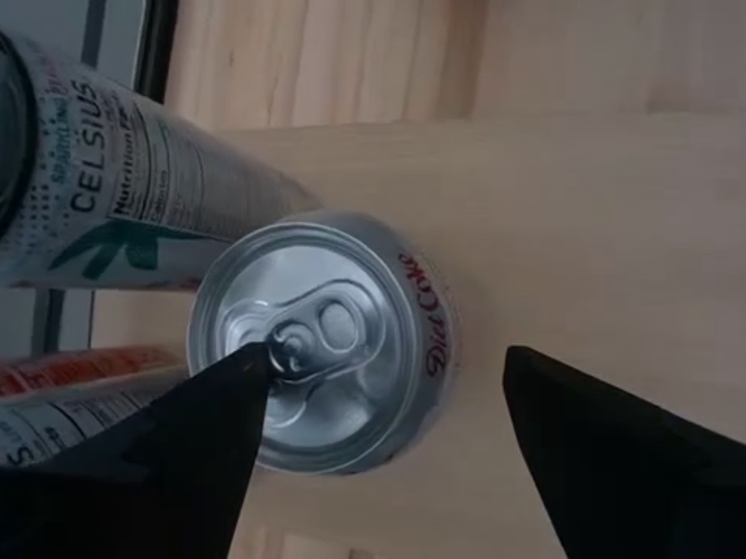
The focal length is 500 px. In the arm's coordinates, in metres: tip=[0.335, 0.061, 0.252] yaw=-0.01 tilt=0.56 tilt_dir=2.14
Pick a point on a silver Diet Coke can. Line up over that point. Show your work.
Silver Diet Coke can: pixel (317, 342)
Going straight down, the gripper lands at: (391, 371)
Error right in the image ≈ -0.015 m
Error up in the image ≈ 0.007 m
Image right, in the arm's axes = (cos(yaw), sin(yaw)) = (cos(-0.01), sin(-0.01)) = (1.000, -0.010)
Image up, in the arm's axes = (-sin(yaw), cos(yaw)) = (0.010, 1.000)
Move = error right × image right + error up × image up = -0.015 × (1.000, -0.010) + 0.007 × (0.010, 1.000) = (-0.015, 0.007) m
New position = tip + move = (0.335, 0.061) + (-0.015, 0.007) = (0.320, 0.068) m
Distance to move = √((-0.015)² + 0.007²) = 0.017 m
Already lined up (within 0.02 m)? 0.017 < 0.02, so yes
